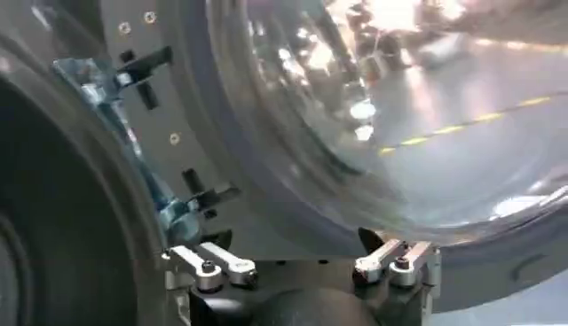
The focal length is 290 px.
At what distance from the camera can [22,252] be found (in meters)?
0.606

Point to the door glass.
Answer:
(382, 115)
